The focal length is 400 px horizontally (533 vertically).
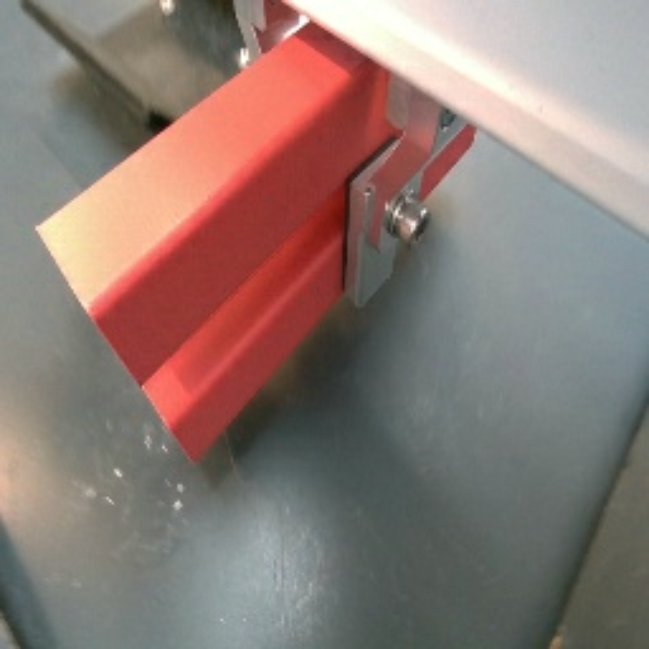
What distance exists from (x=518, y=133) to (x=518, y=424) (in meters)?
0.10

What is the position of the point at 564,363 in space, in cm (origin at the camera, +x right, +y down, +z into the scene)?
(9.8, 1.2, 15.6)

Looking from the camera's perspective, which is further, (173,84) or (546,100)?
(173,84)

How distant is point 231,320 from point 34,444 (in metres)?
0.09

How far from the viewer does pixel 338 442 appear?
0.15m

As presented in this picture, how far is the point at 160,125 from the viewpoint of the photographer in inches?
7.10

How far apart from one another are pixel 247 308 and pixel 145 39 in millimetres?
203

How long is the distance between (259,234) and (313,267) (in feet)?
0.10

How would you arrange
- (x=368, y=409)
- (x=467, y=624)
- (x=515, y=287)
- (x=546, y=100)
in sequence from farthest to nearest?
(x=515, y=287), (x=368, y=409), (x=467, y=624), (x=546, y=100)

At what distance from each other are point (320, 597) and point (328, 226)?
0.09 meters

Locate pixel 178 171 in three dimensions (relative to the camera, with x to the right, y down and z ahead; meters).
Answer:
(-0.032, -0.026, 0.090)

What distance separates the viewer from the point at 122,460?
0.14 metres

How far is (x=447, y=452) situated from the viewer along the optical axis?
0.468 feet

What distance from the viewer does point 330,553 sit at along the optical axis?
13.0 cm

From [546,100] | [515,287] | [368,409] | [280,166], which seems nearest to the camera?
[546,100]

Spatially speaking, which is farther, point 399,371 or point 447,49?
point 399,371

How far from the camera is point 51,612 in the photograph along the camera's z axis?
0.413 ft

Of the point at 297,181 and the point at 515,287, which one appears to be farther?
the point at 515,287

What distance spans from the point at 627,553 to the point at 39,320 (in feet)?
0.74

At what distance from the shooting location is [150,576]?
129 millimetres

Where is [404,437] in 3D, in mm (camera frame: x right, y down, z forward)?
(32, 31, 145)

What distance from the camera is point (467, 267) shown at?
0.18m

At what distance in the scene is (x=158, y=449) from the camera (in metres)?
0.15
